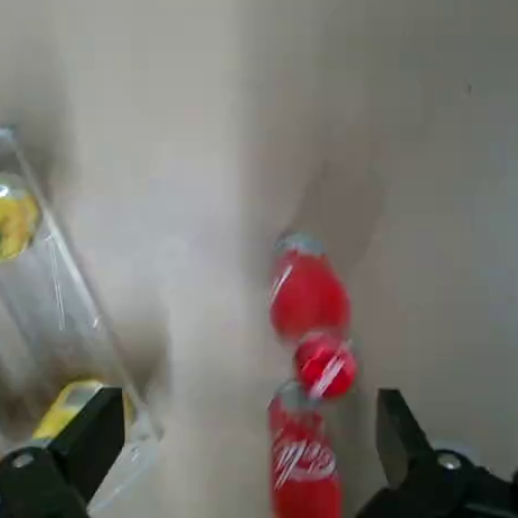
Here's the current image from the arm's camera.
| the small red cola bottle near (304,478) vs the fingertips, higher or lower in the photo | lower |
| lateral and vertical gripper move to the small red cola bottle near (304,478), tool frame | 2.6 centimeters right, 12.2 centimeters down |
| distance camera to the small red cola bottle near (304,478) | 30.1 centimeters |
